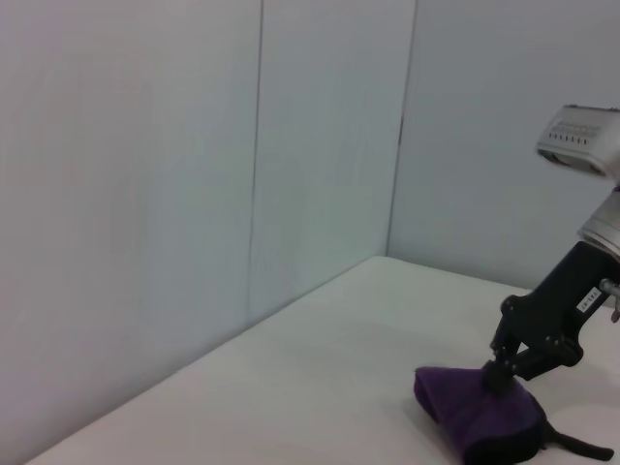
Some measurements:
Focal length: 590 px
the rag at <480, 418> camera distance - 481 millimeters.
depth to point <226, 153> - 567 millimeters.
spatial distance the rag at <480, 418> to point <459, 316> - 297 millimeters.
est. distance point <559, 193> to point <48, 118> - 721 millimeters.
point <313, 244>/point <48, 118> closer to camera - Point <48, 118>.
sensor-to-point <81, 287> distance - 455 millimeters.
